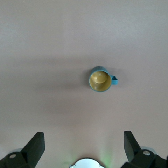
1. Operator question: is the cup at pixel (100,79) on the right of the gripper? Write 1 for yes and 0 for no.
1
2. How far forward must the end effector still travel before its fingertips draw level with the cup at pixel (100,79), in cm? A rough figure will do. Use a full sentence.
The forward distance from the fingertips along the approach axis to the cup at pixel (100,79) is 41 centimetres.
